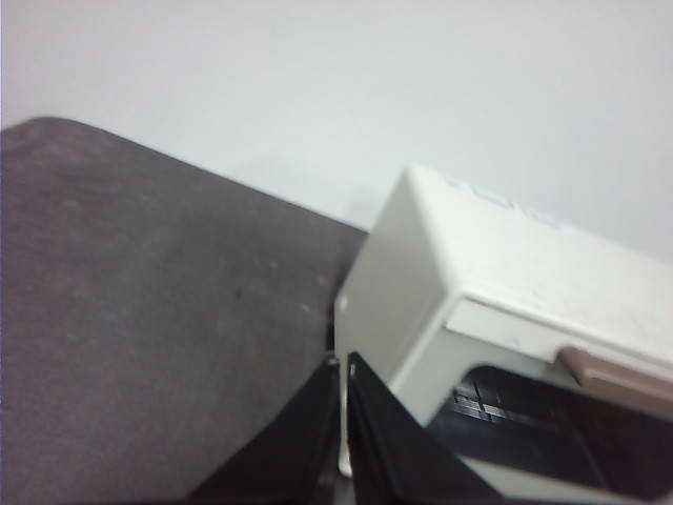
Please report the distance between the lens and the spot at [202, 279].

roughly 51.5cm

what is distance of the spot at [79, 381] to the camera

roughly 35.5cm

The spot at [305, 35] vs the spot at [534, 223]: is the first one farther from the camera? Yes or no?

yes

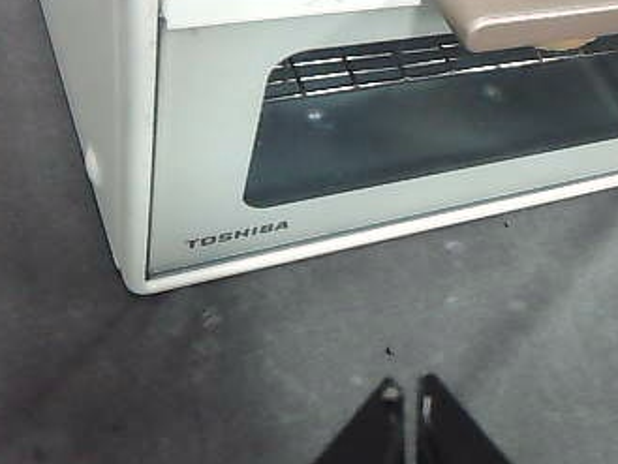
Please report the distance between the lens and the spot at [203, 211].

roughly 31.5cm

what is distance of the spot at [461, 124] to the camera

roughly 44.1cm

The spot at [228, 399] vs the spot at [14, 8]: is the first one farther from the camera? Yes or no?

no

